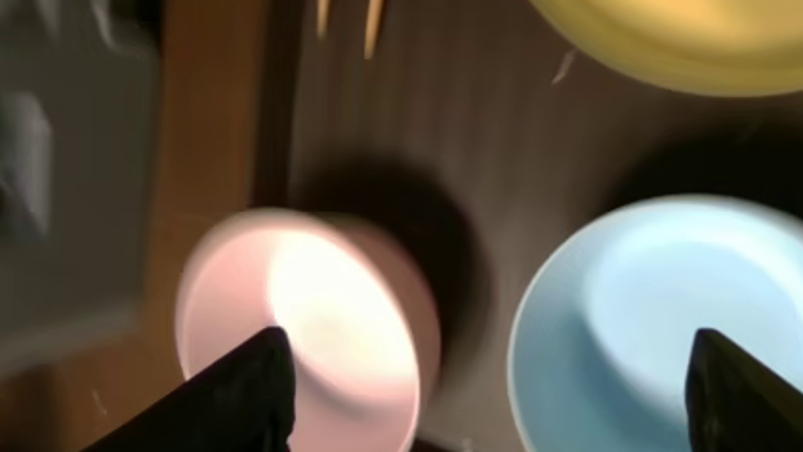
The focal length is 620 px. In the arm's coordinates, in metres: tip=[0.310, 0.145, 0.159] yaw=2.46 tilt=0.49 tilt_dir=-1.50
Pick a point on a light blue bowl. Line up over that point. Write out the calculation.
Light blue bowl: pixel (685, 264)
Spot straight below the gripper: (615, 221)
Gap right in the picture ≈ 0.025 m
Gap up in the picture ≈ -0.017 m
Picture right, in the arm's axes = (cos(yaw), sin(yaw)) = (cos(2.46), sin(2.46)) = (-0.777, 0.630)
Picture up, in the arm's axes = (-sin(yaw), cos(yaw)) = (-0.630, -0.777)
Move = gap right × picture right + gap up × picture up = 0.025 × (-0.777, 0.630) + (-0.017) × (-0.630, -0.777) = (-0.009, 0.029) m
Target = tip + move = (0.310, 0.145) + (-0.009, 0.029) = (0.301, 0.174) m
Distance to move = √((-0.009)² + 0.029²) = 0.030 m
Lined up before moving (within 0.02 m)? 0.030 ≥ 0.02, so no
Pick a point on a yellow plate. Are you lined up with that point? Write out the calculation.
Yellow plate: pixel (685, 61)
Spot straight below the gripper: (615, 221)
Gap right in the picture ≈ 0.023 m
Gap up in the picture ≈ 0.060 m
Picture right, in the arm's axes = (cos(yaw), sin(yaw)) = (cos(2.46), sin(2.46)) = (-0.777, 0.630)
Picture up, in the arm's axes = (-sin(yaw), cos(yaw)) = (-0.630, -0.777)
Move = gap right × picture right + gap up × picture up = 0.023 × (-0.777, 0.630) + 0.060 × (-0.630, -0.777) = (-0.056, -0.032) m
Target = tip + move = (0.310, 0.145) + (-0.056, -0.032) = (0.254, 0.113) m
Distance to move = √((-0.056)² + (-0.032)²) = 0.064 m
Lined up (within 0.02 m)? 0.064 ≥ 0.02, so no
